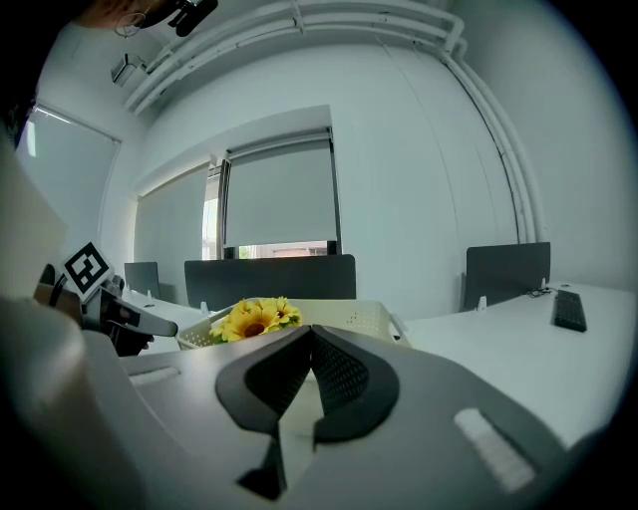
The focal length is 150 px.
From where the picture was taken, the spot at pixel <421, 186> is about 535 mm away.
From the lens, the flowers seen at <254, 317> is about 241 mm away.
The Euclidean distance from the flowers seen at <254, 317> to the spot at pixel <267, 147> measures 982 mm.
Comparing how far the spot at pixel <245, 208> and the spot at pixel <360, 323> are from the camera, the farther is the spot at pixel <245, 208>.
From the viewpoint of this photo, the spot at pixel <267, 147> is 813 mm away.
From the lens, the spot at pixel <379, 231> is about 557 mm away.
